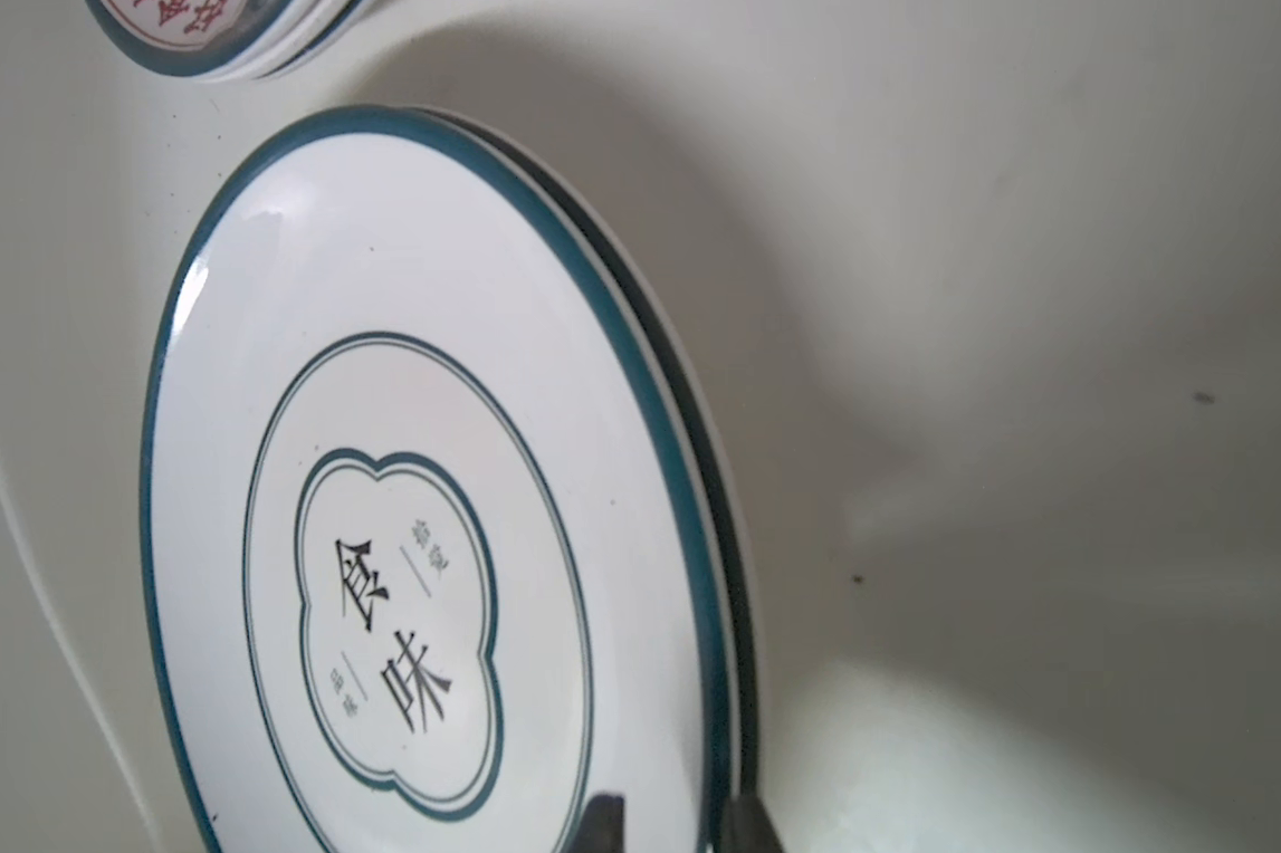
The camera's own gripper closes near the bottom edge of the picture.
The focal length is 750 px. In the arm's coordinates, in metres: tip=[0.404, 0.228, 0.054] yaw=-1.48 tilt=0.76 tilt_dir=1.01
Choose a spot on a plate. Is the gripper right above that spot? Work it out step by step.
Plate: at (440, 548)
Spot straight below the gripper: (737, 770)
Error right in the picture ≈ -0.066 m
Error up in the picture ≈ 0.022 m
Picture right, in the arm's axes = (cos(yaw), sin(yaw)) = (cos(-1.48), sin(-1.48)) = (0.091, -0.996)
Picture up, in the arm's axes = (-sin(yaw), cos(yaw)) = (0.996, 0.091)
Move = error right * picture right + error up * picture up = -0.066 * (0.091, -0.996) + 0.022 * (0.996, 0.091) = (0.016, 0.068) m
Target = tip + move = (0.404, 0.228) + (0.016, 0.068) = (0.420, 0.296) m
Length of the move = sqrt(0.016^2 + 0.068^2) = 0.070 m
Lined up (within 0.02 m)? 0.070 >= 0.02, so no
